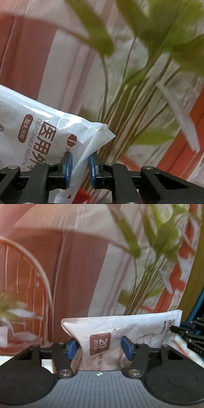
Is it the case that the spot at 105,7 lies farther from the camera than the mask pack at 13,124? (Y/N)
Y
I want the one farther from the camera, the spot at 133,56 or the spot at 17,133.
the spot at 133,56
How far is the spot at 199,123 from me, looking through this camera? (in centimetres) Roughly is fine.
28 centimeters
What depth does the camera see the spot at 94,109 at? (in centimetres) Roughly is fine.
34 centimeters
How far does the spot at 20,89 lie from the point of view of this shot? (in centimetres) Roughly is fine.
36 centimeters
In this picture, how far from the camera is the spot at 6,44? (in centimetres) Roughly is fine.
33 centimeters
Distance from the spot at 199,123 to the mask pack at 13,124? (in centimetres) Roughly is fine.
29 centimeters
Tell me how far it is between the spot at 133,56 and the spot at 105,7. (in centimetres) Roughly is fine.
10 centimeters
